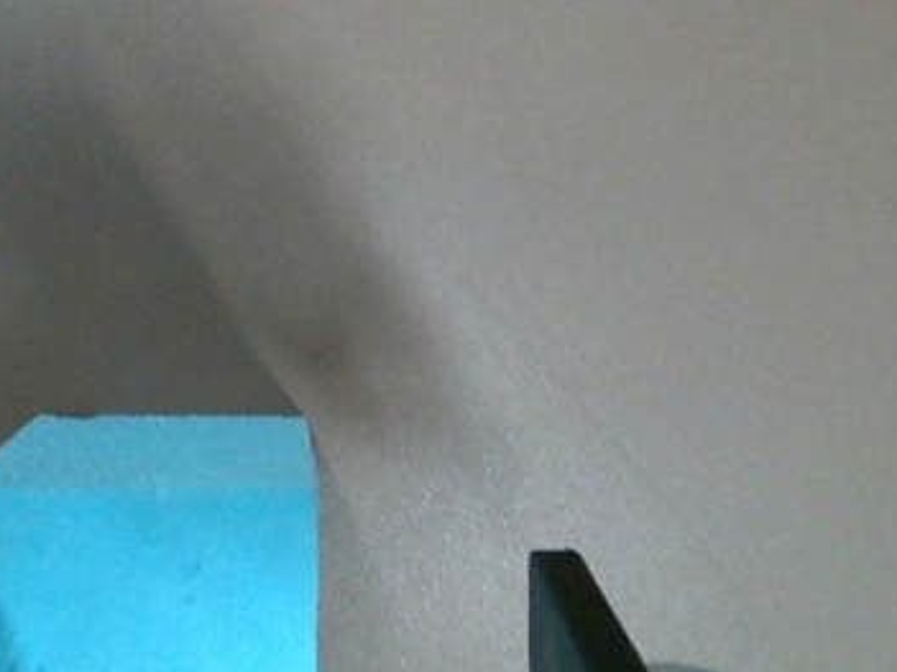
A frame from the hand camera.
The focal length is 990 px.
distance camera the light blue block
(in inches) Answer: Around 5.9 in
How far apart sideways are the gripper tips and the light blue block, and in what direction? (in inches) Answer: Left by 0.6 in
